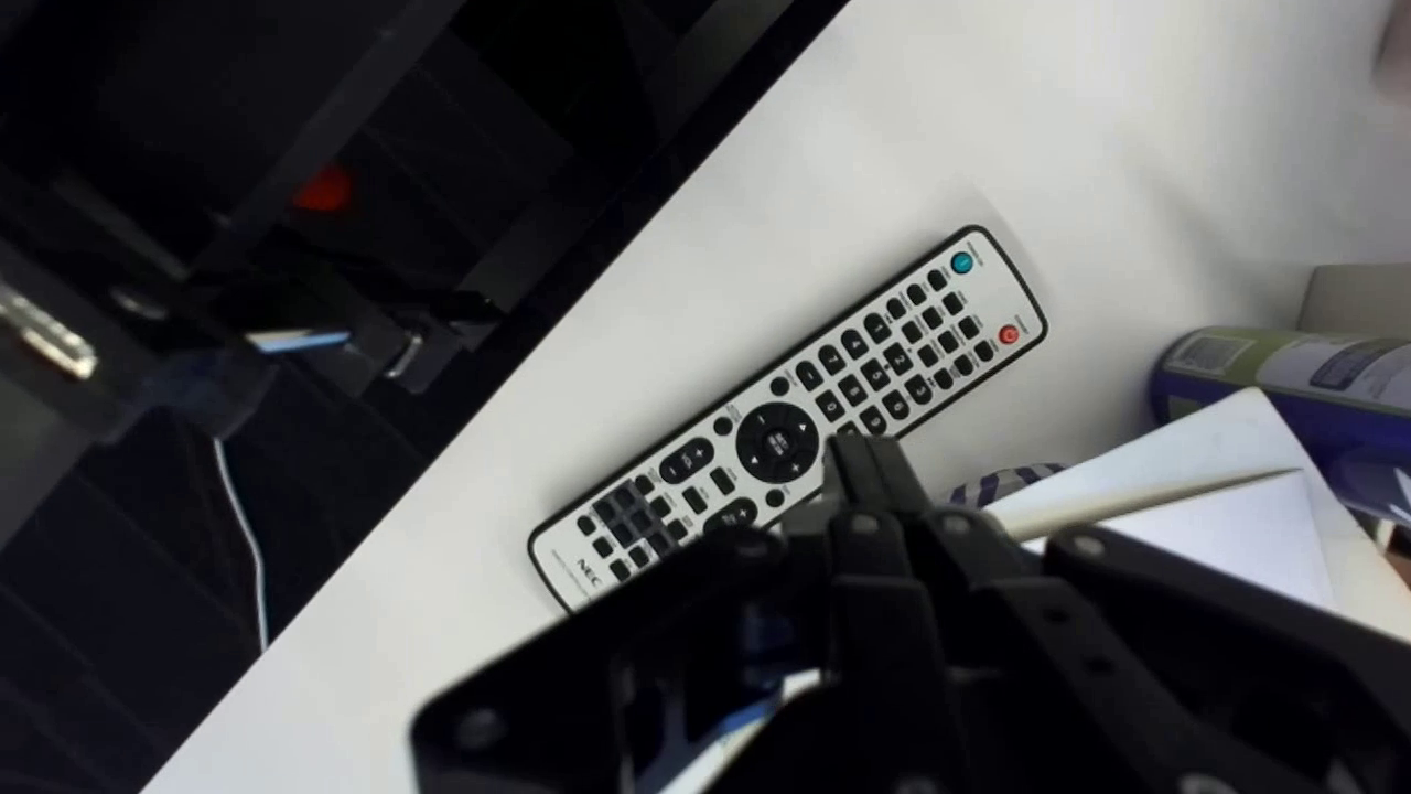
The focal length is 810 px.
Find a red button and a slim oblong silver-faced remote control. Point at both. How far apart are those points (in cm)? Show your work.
Red button: at (1008, 335), depth ≈ 30.0 cm
Slim oblong silver-faced remote control: at (784, 426), depth ≈ 30.5 cm
Gap in the image plane ≈ 8.9 cm
Depth gap = 30.5 − 30.0 = 0.5 cm
Straight-line distance = √(gap in the image plane² + depth gap²) = √(8.9² + 0.5²) = 8.9 cm
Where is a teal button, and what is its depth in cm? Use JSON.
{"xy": [961, 263], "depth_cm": 29.7}
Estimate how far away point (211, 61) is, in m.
0.151
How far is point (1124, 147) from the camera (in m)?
0.305
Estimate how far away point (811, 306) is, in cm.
30.7
